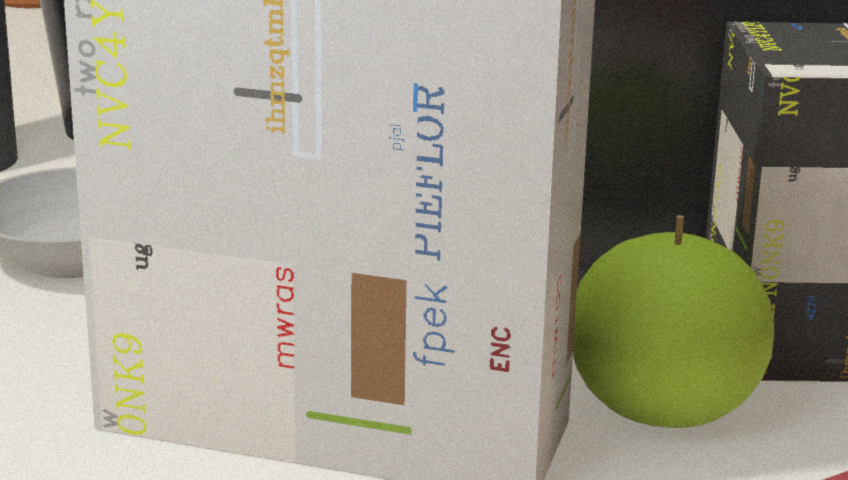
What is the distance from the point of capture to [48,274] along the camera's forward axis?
0.666 metres

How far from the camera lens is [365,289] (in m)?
0.502

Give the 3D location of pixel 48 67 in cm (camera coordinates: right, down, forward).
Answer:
(-23.4, -10.7, 97.1)

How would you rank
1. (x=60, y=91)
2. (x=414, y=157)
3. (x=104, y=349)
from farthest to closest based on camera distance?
(x=60, y=91) > (x=104, y=349) > (x=414, y=157)

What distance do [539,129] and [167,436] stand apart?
7.07 inches

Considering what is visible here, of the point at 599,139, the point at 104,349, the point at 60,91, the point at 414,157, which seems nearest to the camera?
the point at 414,157

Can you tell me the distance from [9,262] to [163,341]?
16.3 cm

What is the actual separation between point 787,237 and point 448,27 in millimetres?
181

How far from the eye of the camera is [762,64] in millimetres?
563

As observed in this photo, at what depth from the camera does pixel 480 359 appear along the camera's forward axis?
0.499 m

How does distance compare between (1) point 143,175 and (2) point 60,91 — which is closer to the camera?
(1) point 143,175

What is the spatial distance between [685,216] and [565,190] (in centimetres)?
17.5

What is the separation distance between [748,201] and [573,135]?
0.108m

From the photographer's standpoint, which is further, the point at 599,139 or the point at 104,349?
the point at 599,139

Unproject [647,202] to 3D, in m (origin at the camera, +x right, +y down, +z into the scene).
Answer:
(0.094, -0.016, 0.657)

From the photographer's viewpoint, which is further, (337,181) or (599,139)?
(599,139)

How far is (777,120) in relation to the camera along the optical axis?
55.8cm

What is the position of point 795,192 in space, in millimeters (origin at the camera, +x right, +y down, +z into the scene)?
(135, -17, 568)

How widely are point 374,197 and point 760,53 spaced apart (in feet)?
0.572

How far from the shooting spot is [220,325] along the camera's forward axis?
1.713 ft

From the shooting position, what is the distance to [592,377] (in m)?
0.548

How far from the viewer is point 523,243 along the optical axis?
0.480 meters

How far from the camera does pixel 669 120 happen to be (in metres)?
0.643
